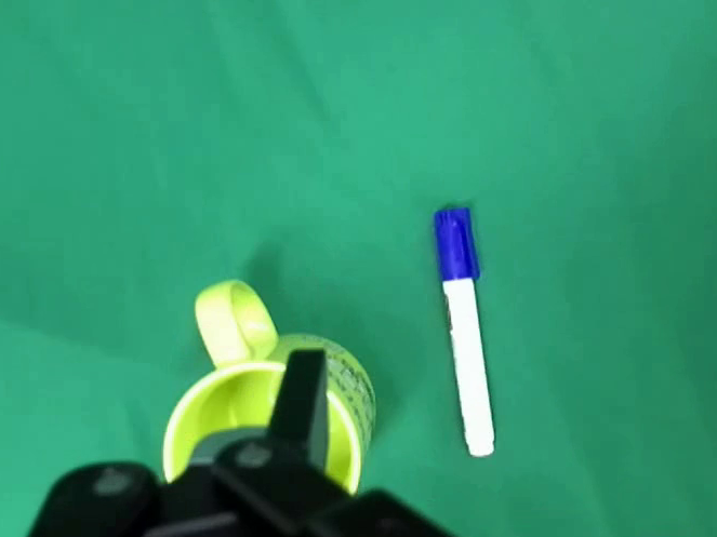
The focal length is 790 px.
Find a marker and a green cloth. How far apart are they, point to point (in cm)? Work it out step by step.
Marker: pixel (452, 218), depth ≈ 40.3 cm
Green cloth: pixel (72, 105), depth ≈ 42.4 cm
Difference in the image plane ≈ 21.1 cm
Depth difference = 42.4 - 40.3 = 2.1 cm
Total distance = sqrt(difference in the image plane^2 + depth difference^2) = sqrt(21.1^2 + 2.1^2) = 21.2 cm
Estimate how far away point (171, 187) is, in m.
0.425
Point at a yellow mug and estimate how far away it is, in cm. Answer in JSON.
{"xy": [226, 321], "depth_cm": 36.0}
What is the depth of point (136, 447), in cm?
44.1
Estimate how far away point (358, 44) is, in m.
0.412
